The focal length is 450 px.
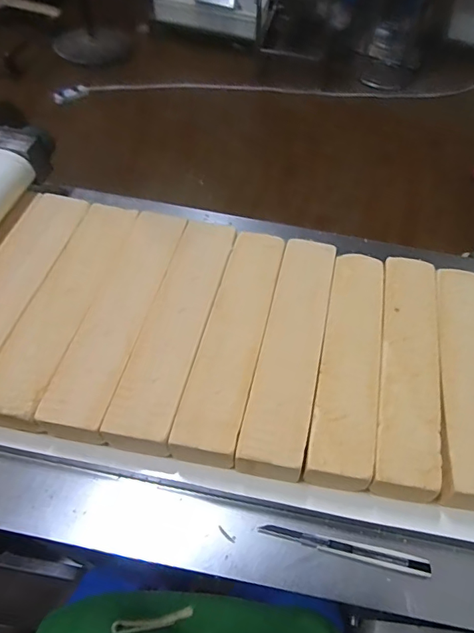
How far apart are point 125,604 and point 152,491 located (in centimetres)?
25.7

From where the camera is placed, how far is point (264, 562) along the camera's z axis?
0.458 m

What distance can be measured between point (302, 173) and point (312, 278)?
6.445 feet

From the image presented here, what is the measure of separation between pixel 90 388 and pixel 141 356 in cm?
7.1

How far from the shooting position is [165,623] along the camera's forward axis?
0.619m

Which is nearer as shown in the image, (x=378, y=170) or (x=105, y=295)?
(x=105, y=295)

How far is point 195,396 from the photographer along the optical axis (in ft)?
1.777

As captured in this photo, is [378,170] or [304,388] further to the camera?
[378,170]

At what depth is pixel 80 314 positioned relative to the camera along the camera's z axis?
62.5 centimetres

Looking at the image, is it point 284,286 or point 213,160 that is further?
point 213,160

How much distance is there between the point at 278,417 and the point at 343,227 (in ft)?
5.818

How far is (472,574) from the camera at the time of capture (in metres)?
0.445

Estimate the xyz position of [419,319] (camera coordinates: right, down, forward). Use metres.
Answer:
(0.254, 0.005, 0.603)

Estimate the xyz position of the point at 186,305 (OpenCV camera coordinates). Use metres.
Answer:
(-0.065, -0.012, 0.628)

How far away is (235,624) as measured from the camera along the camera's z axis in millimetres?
615

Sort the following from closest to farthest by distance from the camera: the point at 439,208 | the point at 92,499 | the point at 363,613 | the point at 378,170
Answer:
1. the point at 92,499
2. the point at 363,613
3. the point at 439,208
4. the point at 378,170

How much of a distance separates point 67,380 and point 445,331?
489 mm

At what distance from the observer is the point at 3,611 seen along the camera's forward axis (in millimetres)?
1217

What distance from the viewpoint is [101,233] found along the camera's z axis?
0.723 meters

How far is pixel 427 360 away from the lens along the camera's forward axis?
1.838 ft

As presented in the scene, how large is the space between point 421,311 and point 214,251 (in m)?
0.311

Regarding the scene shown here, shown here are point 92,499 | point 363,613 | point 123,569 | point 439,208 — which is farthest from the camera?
point 439,208

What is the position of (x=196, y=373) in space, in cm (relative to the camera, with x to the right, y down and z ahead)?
(-4.7, 7.3, 56.1)
